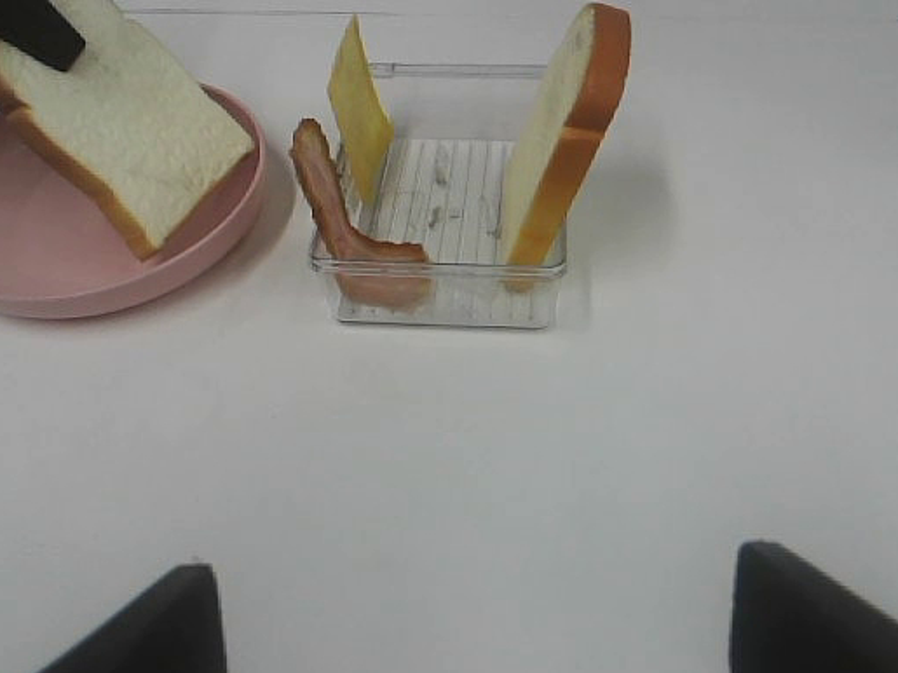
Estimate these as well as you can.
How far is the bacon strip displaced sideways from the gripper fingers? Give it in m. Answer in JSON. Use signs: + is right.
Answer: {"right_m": -0.031}
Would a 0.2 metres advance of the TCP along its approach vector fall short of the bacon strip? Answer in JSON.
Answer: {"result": true}
